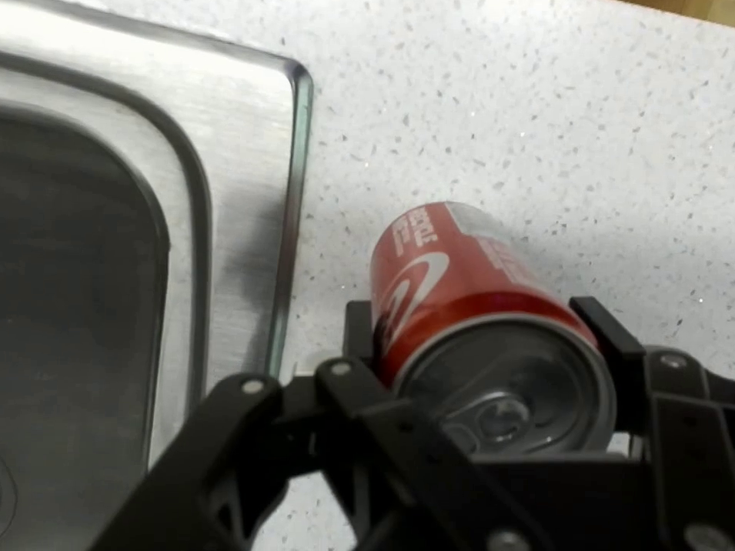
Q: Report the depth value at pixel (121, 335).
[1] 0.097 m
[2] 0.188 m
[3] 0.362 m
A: 3
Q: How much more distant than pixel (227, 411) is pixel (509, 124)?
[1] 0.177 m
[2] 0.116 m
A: 2
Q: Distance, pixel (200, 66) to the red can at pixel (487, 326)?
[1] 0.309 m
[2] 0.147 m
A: 2
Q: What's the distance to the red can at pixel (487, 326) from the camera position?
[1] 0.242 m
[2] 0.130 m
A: 2
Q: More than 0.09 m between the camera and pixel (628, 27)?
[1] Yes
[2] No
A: 1
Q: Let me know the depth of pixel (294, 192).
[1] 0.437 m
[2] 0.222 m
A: 2
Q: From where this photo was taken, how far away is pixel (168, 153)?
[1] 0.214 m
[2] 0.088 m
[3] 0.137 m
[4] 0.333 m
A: 1
